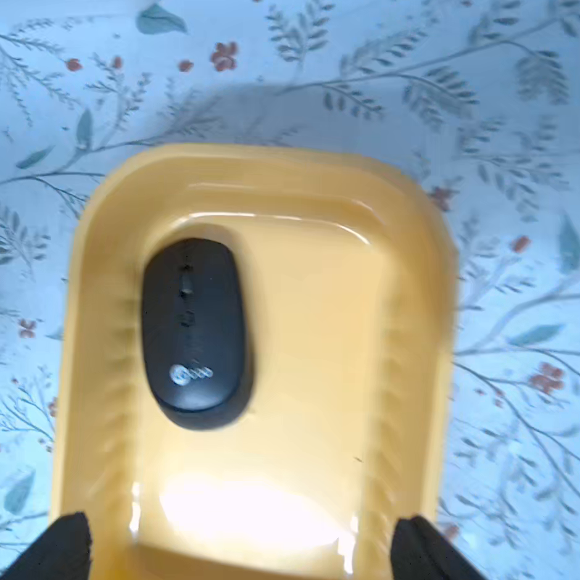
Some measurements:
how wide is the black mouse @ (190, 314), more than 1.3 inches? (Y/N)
Y
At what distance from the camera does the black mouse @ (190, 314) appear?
Approx. 8.6 inches
